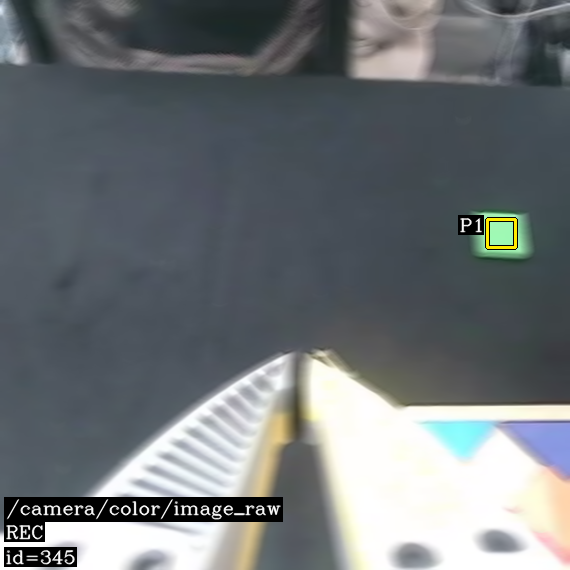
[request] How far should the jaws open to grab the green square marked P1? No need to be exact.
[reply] 38 millimetres
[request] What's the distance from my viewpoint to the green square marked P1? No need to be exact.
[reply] 415 millimetres
